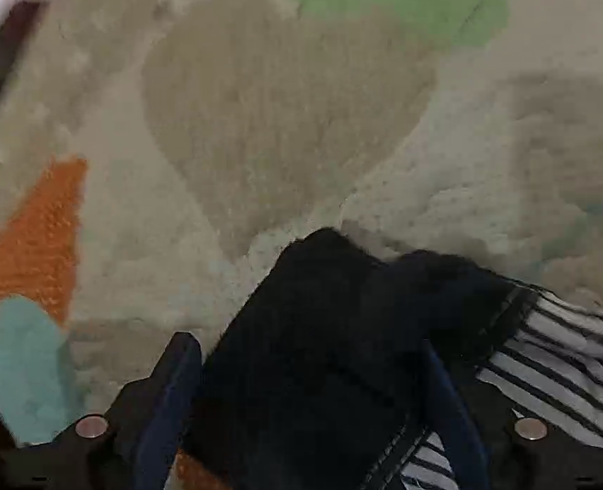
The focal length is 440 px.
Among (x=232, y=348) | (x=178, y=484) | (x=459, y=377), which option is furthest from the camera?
(x=178, y=484)

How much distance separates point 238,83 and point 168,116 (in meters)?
0.03

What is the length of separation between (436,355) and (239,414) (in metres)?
0.06

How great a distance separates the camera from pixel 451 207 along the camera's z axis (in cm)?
13.1

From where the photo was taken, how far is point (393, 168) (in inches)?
5.41

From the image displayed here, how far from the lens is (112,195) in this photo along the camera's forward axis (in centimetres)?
16.8

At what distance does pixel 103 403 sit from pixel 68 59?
17.0cm

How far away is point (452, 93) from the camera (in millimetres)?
134

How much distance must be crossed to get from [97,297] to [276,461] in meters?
0.10

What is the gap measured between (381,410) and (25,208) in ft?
0.59

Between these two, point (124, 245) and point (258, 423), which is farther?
point (124, 245)

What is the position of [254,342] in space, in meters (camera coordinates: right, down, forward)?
(-0.013, 0.027, 0.120)

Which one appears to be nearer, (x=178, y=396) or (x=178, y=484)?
(x=178, y=396)

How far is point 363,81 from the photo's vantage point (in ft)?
0.47

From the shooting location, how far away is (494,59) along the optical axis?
0.13 meters

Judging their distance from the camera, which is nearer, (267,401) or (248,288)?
(267,401)

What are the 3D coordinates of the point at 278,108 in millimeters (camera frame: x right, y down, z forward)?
(-8, -49, 152)

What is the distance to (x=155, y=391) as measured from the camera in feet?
0.30

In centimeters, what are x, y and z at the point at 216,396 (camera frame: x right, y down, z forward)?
(-2.5, 4.4, 12.0)

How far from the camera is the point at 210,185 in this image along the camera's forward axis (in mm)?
155

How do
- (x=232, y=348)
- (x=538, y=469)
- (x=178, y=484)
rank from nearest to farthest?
(x=538, y=469)
(x=232, y=348)
(x=178, y=484)

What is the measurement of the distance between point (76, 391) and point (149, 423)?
0.11m

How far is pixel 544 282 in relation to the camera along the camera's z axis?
0.391 feet
